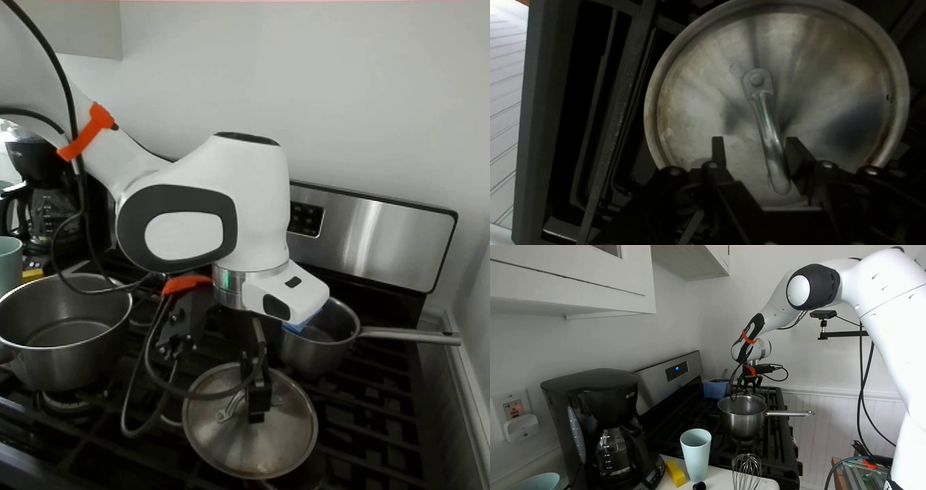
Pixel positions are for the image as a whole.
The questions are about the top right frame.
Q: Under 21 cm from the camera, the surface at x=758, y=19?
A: Yes
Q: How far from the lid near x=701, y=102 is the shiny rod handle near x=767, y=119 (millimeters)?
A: Around 48 mm, point to point.
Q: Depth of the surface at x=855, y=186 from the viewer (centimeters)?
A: Roughly 11.7 cm.
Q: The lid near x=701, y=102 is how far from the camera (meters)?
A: Looks like 0.178 m.
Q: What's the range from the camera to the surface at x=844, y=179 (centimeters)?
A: 11.8 cm, roughly.
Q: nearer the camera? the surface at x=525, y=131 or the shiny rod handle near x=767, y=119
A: The shiny rod handle near x=767, y=119 is nearer.
